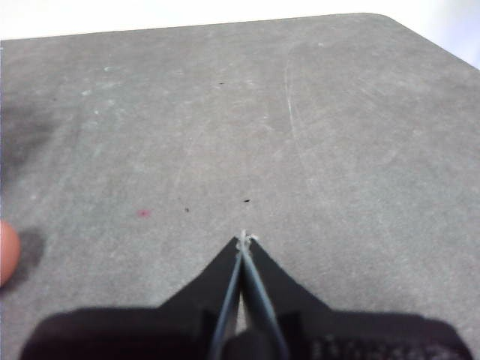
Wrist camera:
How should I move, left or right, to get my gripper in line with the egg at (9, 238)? left
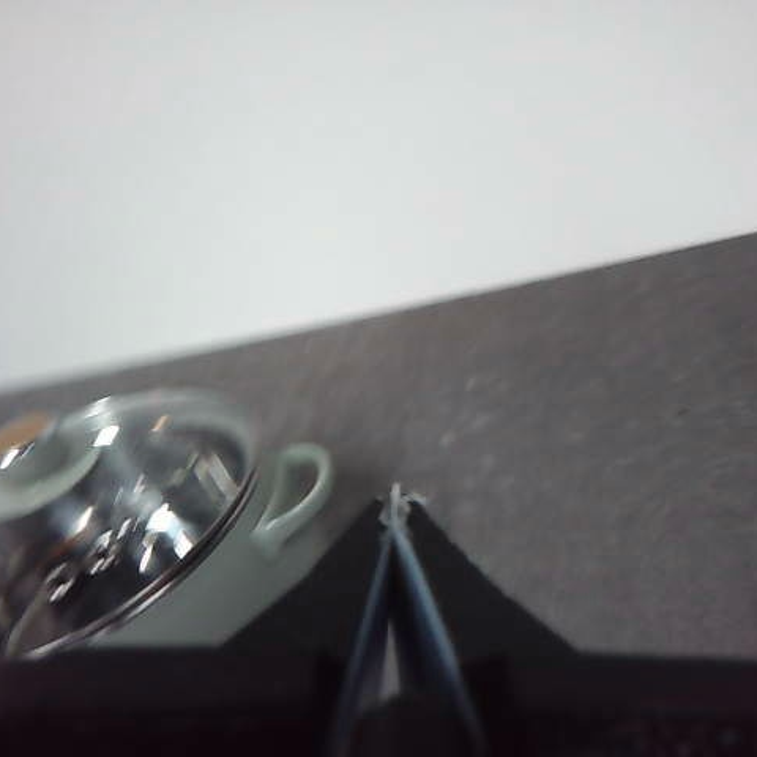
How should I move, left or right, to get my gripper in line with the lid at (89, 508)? left
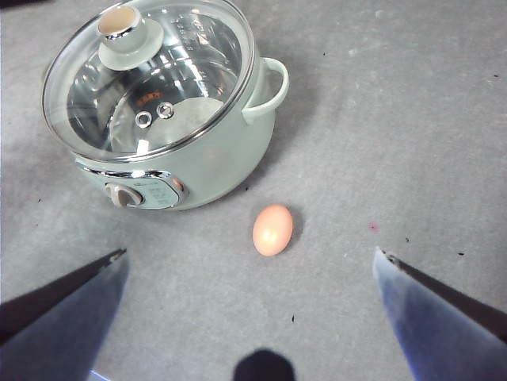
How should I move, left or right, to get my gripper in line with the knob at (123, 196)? left
